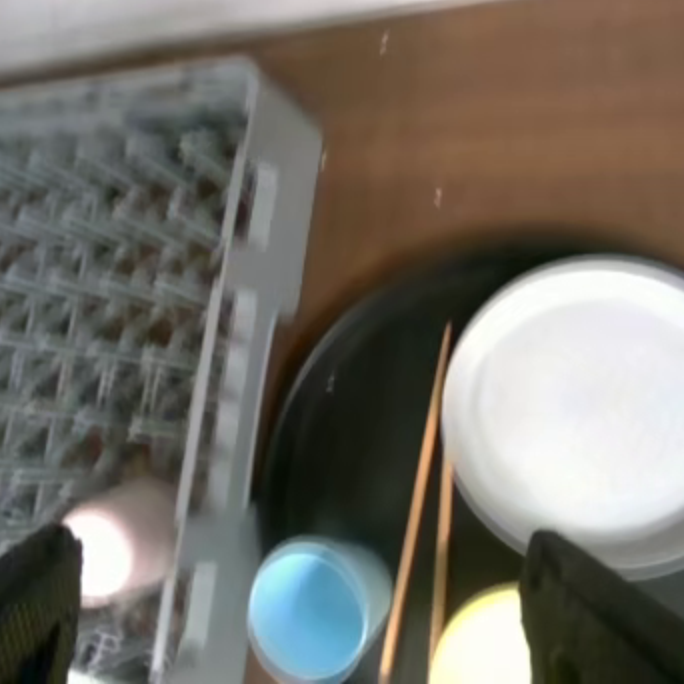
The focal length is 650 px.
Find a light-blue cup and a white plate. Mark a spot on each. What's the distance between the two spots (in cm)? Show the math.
Light-blue cup: at (323, 583), depth ≈ 41.2 cm
White plate: at (611, 395), depth ≈ 40.8 cm
Difference in the image plane ≈ 21.7 cm
Depth difference = 41.2 − 40.8 = 0.4 cm
Distance = √(difference in the image plane² + depth difference²) = √(21.7² + 0.4²) = 21.7 cm
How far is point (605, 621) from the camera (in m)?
0.07
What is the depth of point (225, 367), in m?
0.46
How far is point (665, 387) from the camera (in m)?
0.40
